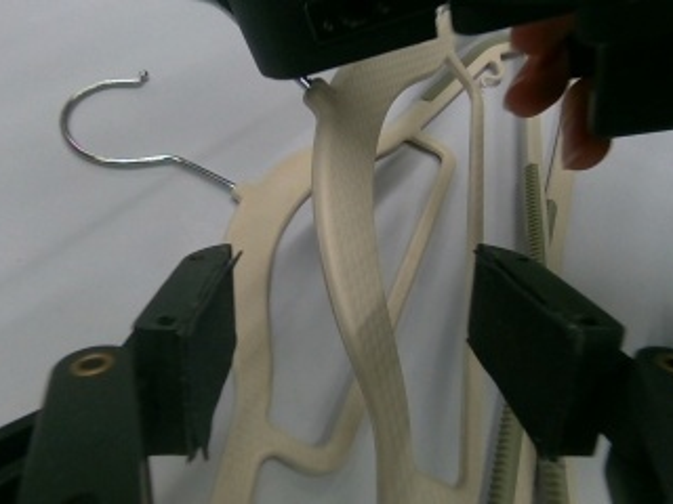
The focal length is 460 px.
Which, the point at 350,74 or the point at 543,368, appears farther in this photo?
the point at 350,74

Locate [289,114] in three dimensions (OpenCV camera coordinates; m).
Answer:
(-0.022, -0.062, 0.205)

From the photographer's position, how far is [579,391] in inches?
2.78

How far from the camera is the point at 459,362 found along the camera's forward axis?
0.532ft

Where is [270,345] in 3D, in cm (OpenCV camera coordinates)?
(-2.1, 3.0, 14.5)

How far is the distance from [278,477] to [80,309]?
78mm

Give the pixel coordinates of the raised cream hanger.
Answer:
(362, 284)

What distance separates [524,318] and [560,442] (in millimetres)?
20

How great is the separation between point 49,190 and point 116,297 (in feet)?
0.162

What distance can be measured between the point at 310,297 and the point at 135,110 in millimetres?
107

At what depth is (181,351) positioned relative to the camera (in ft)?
0.220

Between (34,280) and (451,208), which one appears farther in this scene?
(451,208)

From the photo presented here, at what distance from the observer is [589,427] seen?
7.3 cm

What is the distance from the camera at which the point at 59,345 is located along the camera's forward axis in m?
0.129

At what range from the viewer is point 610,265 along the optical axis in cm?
20.8

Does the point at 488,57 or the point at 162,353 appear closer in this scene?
the point at 162,353

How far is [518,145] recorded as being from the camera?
23.6cm

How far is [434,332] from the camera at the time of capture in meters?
0.166
